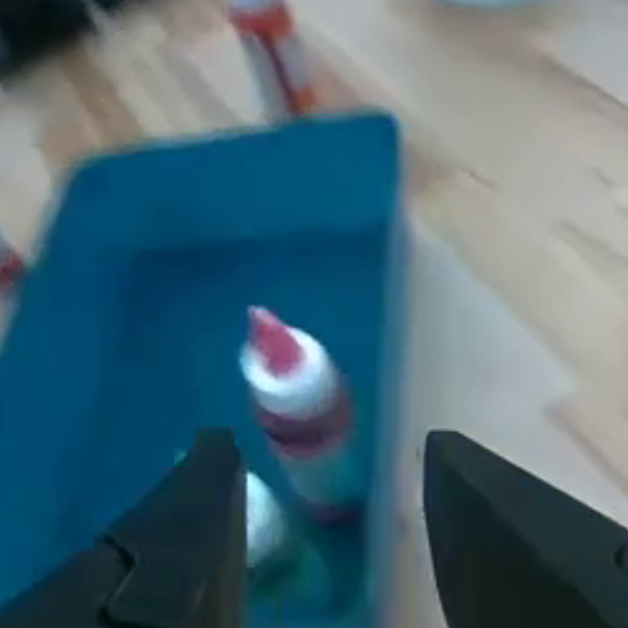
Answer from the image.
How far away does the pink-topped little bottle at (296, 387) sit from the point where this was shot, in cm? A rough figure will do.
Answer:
27 centimetres
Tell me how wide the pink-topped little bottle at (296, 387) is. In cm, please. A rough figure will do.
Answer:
3 centimetres
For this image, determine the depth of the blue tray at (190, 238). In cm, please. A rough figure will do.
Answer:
49 centimetres
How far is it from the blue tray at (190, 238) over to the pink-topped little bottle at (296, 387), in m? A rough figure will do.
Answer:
0.23 metres
